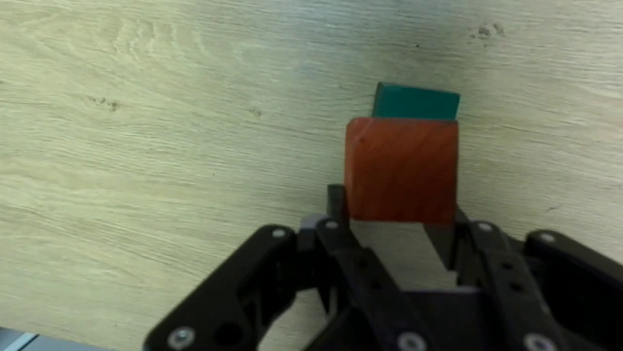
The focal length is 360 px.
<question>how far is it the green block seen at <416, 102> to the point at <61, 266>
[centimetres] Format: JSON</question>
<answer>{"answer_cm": 37.3}</answer>
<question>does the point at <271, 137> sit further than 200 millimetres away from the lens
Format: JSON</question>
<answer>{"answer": true}</answer>
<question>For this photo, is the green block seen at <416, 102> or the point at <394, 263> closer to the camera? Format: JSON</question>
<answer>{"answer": "green block seen at <416, 102>"}</answer>
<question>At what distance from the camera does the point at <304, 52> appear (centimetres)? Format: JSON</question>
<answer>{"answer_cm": 27.9}</answer>
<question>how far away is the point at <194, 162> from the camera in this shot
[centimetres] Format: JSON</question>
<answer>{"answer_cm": 31.3}</answer>
